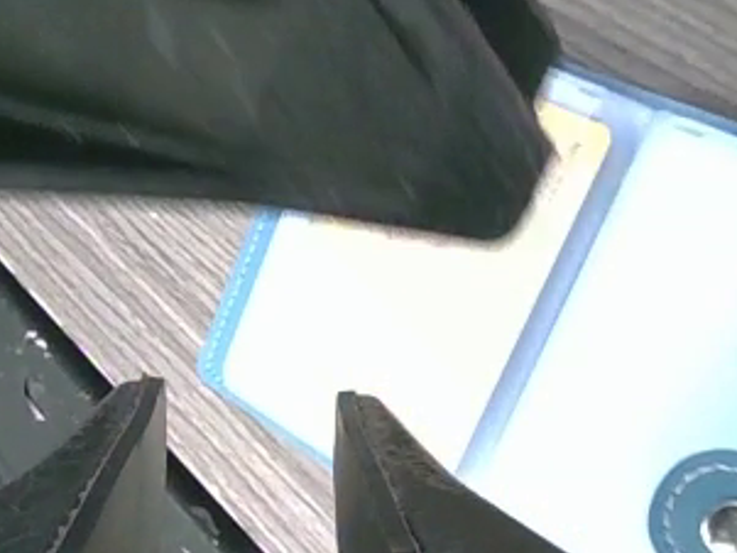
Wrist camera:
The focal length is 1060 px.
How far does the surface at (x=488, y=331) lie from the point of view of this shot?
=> 21.8 cm
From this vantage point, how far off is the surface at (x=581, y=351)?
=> 20.7 cm
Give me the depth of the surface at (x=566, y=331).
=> 20.9 cm
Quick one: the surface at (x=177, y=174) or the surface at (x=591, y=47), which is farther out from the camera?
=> the surface at (x=591, y=47)
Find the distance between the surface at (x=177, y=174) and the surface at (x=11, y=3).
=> 2.3 cm
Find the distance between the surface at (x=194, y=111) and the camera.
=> 10.6 cm
